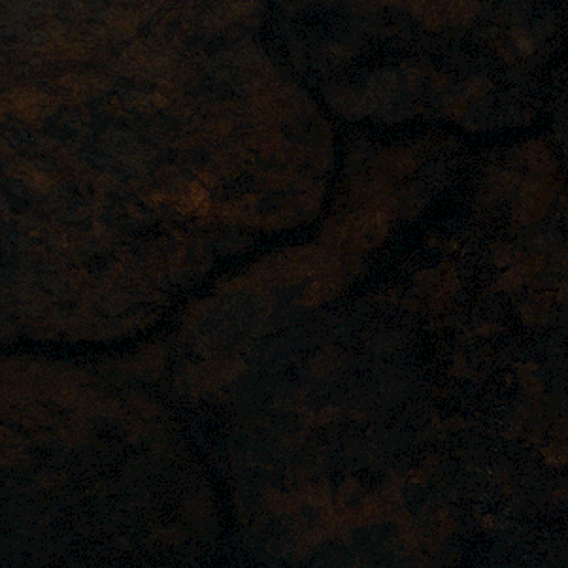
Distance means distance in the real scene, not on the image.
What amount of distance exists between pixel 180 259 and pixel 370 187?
1057mm

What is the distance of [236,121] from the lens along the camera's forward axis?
2885 millimetres

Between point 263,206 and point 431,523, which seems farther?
point 431,523

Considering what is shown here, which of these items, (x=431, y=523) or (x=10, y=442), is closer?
(x=10, y=442)

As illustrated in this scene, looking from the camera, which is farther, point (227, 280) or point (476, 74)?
point (476, 74)

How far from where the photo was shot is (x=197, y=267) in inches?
117

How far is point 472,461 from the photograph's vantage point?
10.7 ft

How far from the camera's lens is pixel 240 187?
113 inches

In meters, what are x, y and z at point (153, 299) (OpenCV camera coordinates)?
(-0.63, 0.09, 2.95)

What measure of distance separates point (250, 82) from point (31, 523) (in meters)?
2.17

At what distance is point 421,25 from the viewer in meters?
3.33

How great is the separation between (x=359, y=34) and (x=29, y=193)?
1.78 meters

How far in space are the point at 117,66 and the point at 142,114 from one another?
0.73ft

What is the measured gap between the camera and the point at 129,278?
2.89 metres

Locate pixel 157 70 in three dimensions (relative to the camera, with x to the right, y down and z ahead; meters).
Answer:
(-0.57, -0.94, 2.88)

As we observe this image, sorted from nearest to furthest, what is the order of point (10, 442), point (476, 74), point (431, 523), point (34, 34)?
point (10, 442) < point (34, 34) < point (431, 523) < point (476, 74)

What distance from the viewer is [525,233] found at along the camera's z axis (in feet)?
11.0

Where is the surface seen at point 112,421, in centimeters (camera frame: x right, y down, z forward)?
(-80, 65, 275)

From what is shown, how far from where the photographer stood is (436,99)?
134 inches

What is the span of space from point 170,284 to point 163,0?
125cm

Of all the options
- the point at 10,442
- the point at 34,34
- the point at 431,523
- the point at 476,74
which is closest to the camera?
the point at 10,442

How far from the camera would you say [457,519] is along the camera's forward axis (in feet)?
10.5

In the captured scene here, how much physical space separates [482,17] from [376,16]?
60 cm
